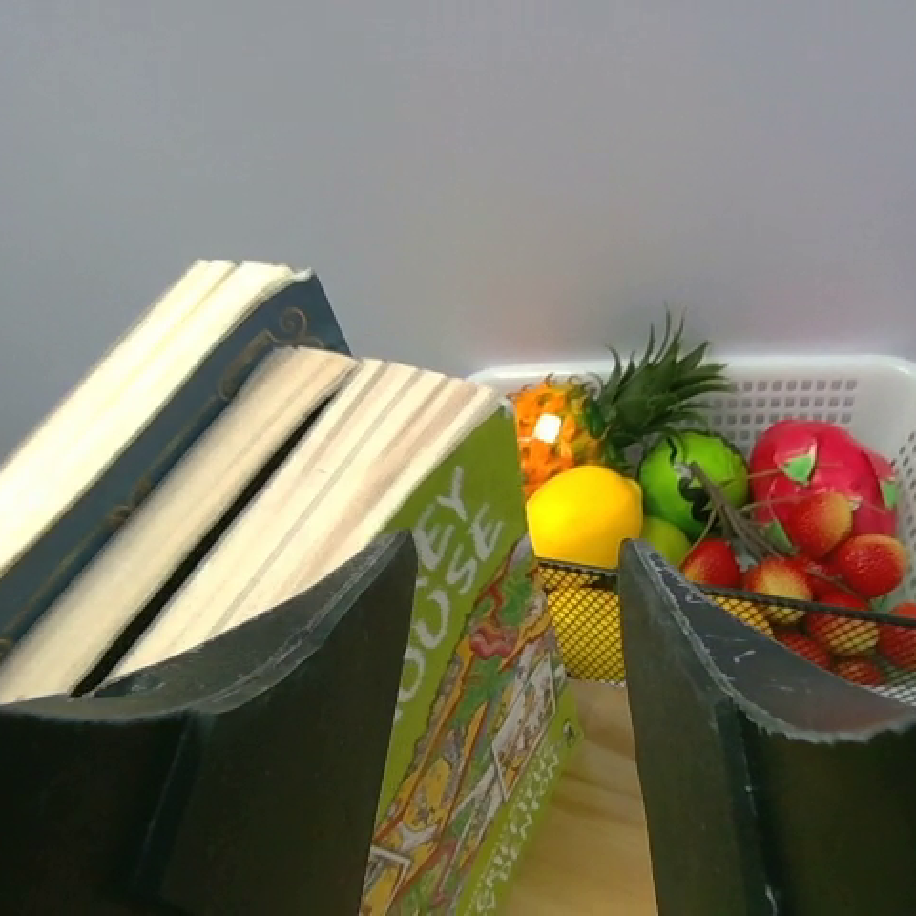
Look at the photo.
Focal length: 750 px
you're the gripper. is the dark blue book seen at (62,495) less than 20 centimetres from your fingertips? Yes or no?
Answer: yes
